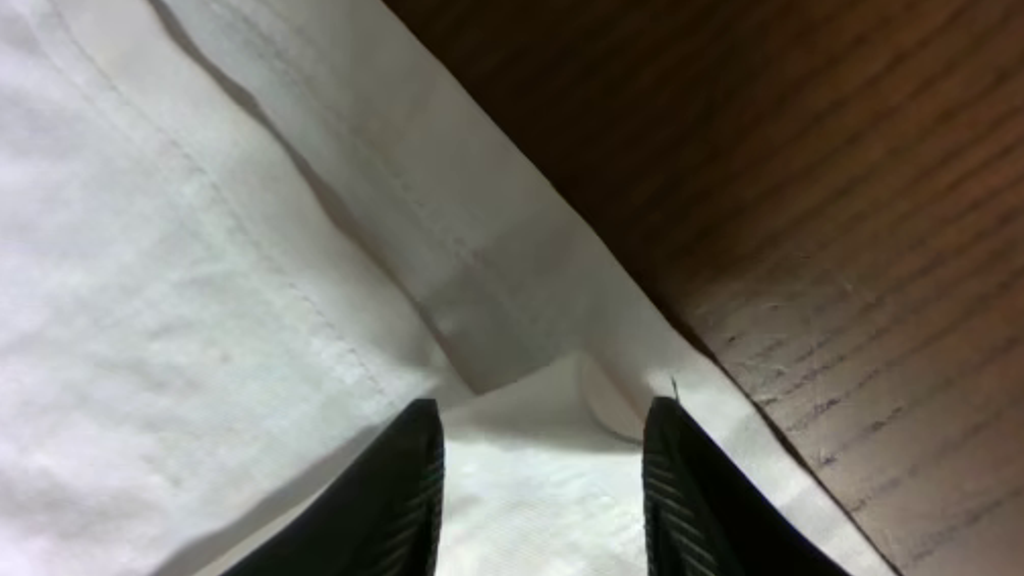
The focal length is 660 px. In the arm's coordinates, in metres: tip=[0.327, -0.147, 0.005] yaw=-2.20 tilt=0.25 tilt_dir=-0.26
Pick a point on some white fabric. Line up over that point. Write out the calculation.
White fabric: pixel (176, 326)
Going straight down, the gripper lands at: (551, 399)
Gap right in the image ≈ -0.067 m
Gap up in the image ≈ 0.008 m
Image right, in the arm's axes = (cos(yaw), sin(yaw)) = (cos(-2.20), sin(-2.20)) = (-0.589, -0.808)
Image up, in the arm's axes = (-sin(yaw), cos(yaw)) = (0.808, -0.589)
Move = gap right * image right + gap up * image up = -0.067 * (-0.589, -0.808) + 0.008 * (0.808, -0.589) = (0.046, 0.049) m
New position = tip + move = (0.327, -0.147) + (0.046, 0.049) = (0.373, -0.098) m
Length of the move = sqrt(0.046^2 + 0.049^2) = 0.067 m
Lined up before the move (within 0.02 m)? 0.067 >= 0.02, so no
